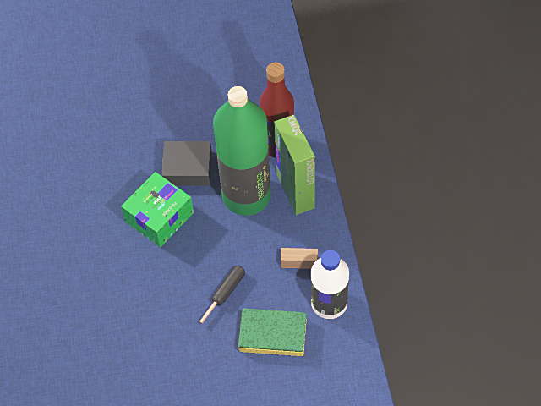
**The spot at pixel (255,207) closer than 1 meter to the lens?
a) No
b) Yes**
a

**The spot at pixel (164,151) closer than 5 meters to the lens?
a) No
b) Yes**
b

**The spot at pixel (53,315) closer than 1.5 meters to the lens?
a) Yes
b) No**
b

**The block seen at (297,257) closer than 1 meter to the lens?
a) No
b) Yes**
a

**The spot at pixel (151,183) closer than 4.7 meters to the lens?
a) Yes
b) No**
a

